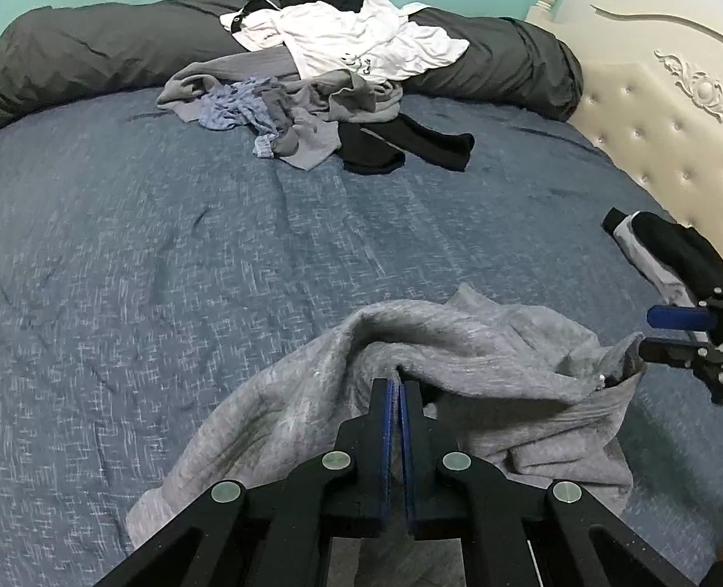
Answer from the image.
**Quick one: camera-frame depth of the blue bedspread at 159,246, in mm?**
Around 353 millimeters.

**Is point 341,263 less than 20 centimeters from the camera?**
Nope

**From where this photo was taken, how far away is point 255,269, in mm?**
It's about 365 millimeters away.

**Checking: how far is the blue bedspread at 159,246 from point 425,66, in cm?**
My estimate is 75.6 centimeters.

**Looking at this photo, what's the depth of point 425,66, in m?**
0.756 meters, roughly.

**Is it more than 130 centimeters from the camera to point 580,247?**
Nope

